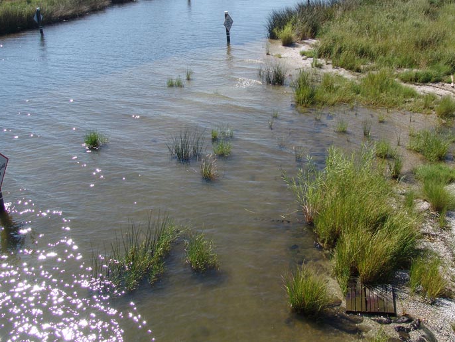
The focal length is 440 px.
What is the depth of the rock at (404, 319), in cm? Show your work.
Edges: (393, 320), (413, 319)
Physical size ≈ 24.2 cm
Size in the image = √((413 − 393)² + (320 − 319)²) = 20 px
Distance = focal length × physical size / size in the image = 440 × 24.2 / 20 = 532.4 cm
